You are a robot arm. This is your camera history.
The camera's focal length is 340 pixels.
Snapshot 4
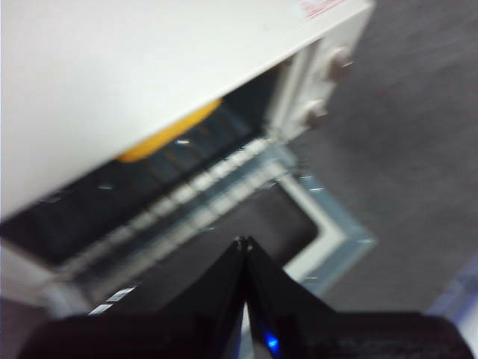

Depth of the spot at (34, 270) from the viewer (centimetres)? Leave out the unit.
26.1

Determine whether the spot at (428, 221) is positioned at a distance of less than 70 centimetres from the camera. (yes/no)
Yes.

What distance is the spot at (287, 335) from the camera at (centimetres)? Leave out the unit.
6.1

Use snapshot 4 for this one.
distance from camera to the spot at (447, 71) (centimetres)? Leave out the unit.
52.8

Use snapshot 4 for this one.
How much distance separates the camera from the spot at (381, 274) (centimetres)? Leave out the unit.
38.7

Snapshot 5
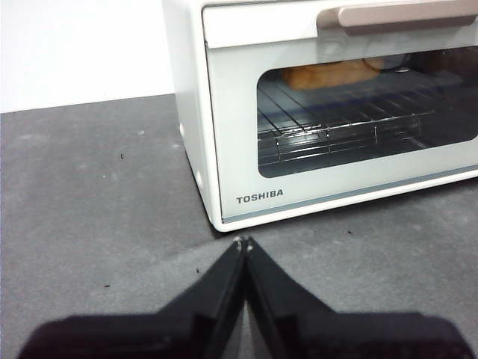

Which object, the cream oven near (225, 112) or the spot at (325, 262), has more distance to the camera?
spot at (325, 262)

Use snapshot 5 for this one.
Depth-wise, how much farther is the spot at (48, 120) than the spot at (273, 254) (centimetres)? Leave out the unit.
28.4

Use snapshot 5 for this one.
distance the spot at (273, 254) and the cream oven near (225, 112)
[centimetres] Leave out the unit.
13.4

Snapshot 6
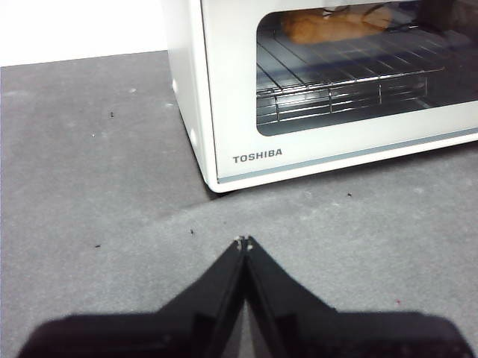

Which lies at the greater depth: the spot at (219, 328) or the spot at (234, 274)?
spot at (234, 274)

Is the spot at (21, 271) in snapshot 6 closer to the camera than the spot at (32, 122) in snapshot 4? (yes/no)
No.

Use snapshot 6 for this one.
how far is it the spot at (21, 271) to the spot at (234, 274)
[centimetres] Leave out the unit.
22.0

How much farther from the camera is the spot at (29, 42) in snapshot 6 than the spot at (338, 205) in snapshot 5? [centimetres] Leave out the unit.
28.1

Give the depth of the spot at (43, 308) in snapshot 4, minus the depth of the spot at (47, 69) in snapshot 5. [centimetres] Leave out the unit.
-27.9

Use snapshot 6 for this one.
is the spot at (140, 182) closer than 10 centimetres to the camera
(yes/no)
No.

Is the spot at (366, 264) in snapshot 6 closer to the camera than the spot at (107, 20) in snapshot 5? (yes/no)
Yes.

